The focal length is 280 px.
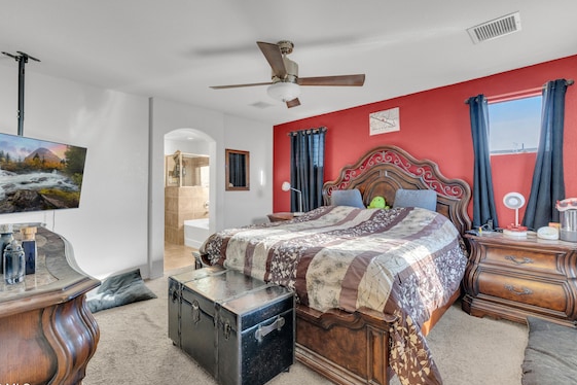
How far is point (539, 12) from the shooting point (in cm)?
204

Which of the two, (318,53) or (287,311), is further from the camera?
(318,53)

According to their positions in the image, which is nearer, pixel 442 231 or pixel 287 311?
pixel 287 311

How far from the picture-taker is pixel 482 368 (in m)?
2.02

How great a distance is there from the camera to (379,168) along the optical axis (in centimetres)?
401

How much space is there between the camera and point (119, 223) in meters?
3.76

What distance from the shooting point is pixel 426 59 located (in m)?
2.77

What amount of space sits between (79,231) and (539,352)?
15.2 feet

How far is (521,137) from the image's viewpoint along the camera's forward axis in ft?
10.1

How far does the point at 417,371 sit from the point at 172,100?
4.18 m

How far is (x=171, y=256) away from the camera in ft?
17.0

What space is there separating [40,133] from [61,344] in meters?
3.26

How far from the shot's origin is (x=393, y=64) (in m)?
2.88

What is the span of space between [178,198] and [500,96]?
233 inches

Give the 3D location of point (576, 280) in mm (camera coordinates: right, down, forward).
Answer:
(2451, 746, 2409)

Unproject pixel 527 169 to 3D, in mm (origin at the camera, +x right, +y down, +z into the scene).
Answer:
(2564, -252, 3024)

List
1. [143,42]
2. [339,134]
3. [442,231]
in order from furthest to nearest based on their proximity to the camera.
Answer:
[339,134] → [442,231] → [143,42]

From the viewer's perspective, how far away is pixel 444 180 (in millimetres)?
3491

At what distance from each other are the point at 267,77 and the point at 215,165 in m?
2.04

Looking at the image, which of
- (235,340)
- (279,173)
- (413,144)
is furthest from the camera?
(279,173)

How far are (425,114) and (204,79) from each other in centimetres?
285

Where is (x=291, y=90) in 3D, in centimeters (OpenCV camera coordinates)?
(3, -88, 241)

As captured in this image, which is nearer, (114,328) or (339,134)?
(114,328)
